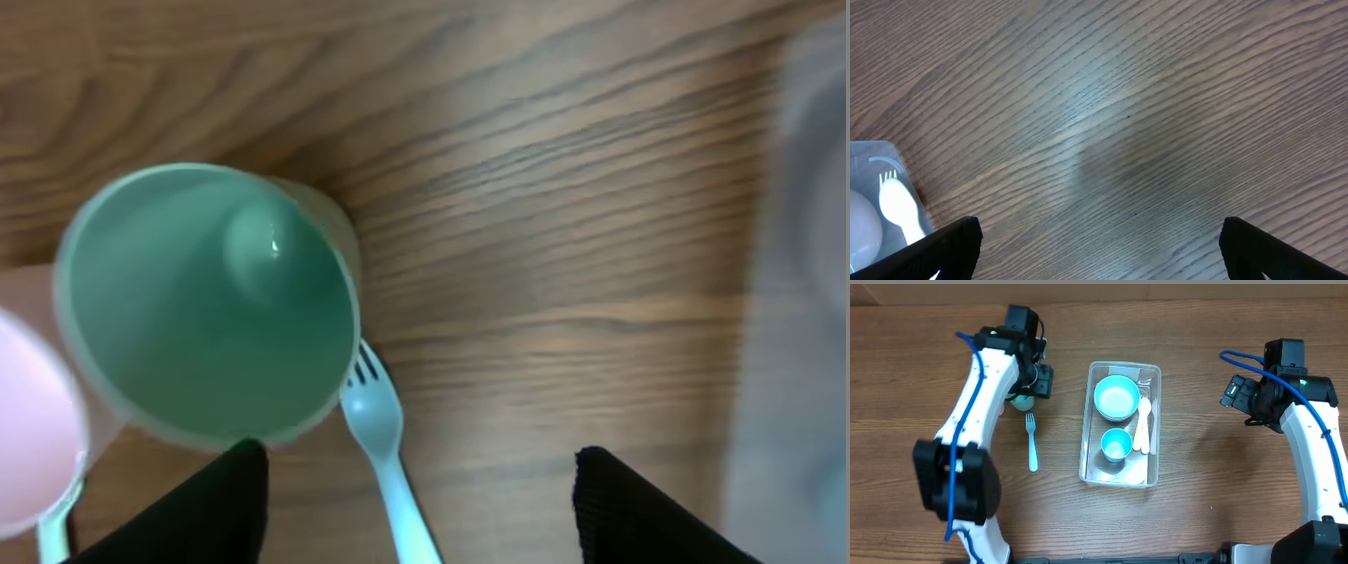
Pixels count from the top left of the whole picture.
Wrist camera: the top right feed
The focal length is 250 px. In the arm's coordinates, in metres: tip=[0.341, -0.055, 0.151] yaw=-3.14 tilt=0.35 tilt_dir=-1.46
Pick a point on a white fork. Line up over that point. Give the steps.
White fork: pixel (899, 205)
Going straight down, the gripper lands at: (1103, 161)
Offset right in the image ≈ -0.208 m
Offset up in the image ≈ -0.048 m
Image right, in the arm's axes = (cos(yaw), sin(yaw)) = (cos(-3.14), sin(-3.14)) = (-1.000, -0.002)
Image up, in the arm's axes = (-sin(yaw), cos(yaw)) = (0.002, -1.000)
Move = offset right × image right + offset up × image up = -0.208 × (-1.000, -0.002) + (-0.048) × (0.002, -1.000) = (0.208, 0.048) m
Goal = tip + move = (0.341, -0.055) + (0.208, 0.048) = (0.549, -0.007) m
Distance to move = √(0.208² + 0.048²) = 0.213 m
Already lined up (within 0.02 m)? 0.213 ≥ 0.02, so no
